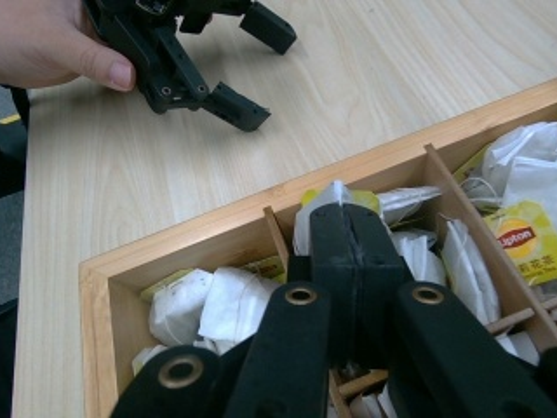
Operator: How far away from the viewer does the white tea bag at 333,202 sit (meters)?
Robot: 0.118 meters
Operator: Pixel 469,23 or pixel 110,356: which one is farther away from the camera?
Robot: Pixel 469,23
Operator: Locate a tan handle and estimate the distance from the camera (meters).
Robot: Not in frame
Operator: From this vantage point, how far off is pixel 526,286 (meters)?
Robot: 0.118 meters
